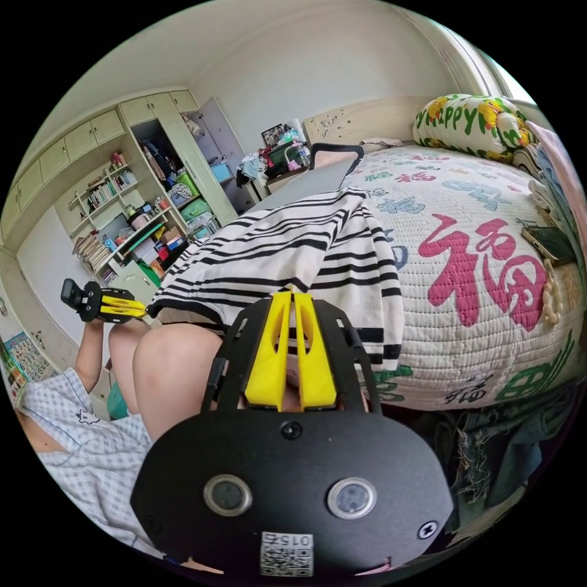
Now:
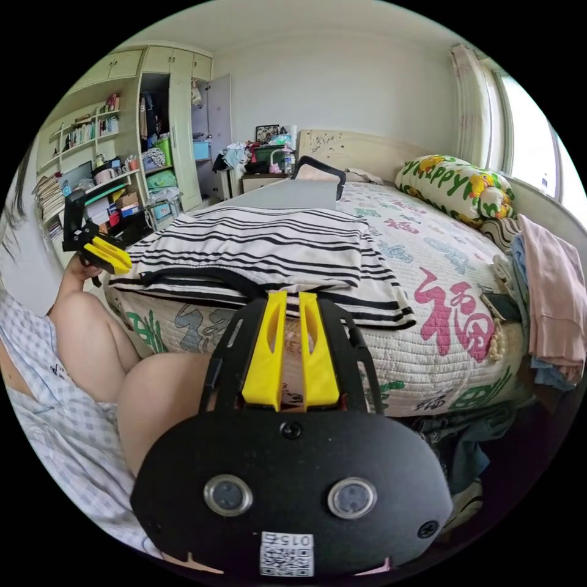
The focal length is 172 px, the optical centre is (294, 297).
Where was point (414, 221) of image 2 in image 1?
[432, 169]
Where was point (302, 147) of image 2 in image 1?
[311, 135]
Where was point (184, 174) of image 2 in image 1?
[214, 197]
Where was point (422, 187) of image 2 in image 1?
[441, 134]
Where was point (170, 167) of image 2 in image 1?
[199, 195]
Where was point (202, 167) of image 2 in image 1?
[228, 186]
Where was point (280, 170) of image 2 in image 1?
[299, 165]
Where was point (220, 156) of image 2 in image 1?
[239, 171]
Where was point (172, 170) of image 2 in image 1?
[201, 197]
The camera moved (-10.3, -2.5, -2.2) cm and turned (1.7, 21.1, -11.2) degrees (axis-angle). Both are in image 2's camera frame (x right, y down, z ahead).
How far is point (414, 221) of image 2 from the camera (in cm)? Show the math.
In image 1: (432, 169)
Lens distortion: too large to triangulate
Estimated depth ≈ 50.2 cm
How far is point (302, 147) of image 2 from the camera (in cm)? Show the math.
In image 1: (311, 135)
Lens distortion: too large to triangulate
Estimated depth ≈ 166.8 cm
